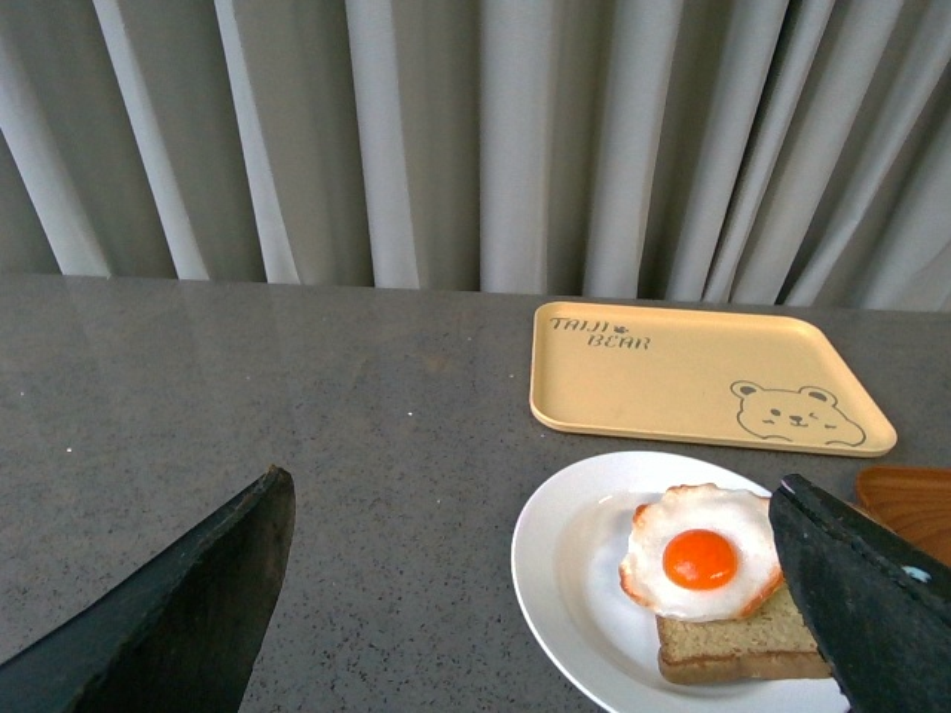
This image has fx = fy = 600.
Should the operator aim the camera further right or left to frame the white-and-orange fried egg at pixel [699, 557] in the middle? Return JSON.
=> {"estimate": "right"}
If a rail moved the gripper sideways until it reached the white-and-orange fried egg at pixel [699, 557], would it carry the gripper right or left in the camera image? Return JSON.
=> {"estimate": "right"}
